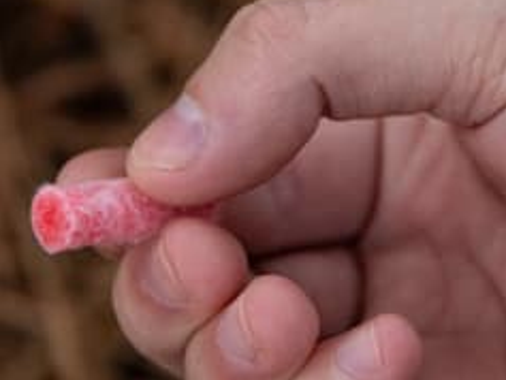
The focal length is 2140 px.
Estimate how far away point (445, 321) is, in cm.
38.2
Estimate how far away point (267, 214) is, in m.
0.380
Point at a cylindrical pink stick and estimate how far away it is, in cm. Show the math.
Location: (99, 214)
Edges: (33, 218), (212, 210)
Span in pixels = √((212 - 33)² + (218 - 210)²) = 179 px
True span ≈ 2.8 cm
Depth = focal length · true span / span in pixels = 2140 · 2.8 / 179 = 33.5 cm
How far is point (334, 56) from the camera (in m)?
0.336
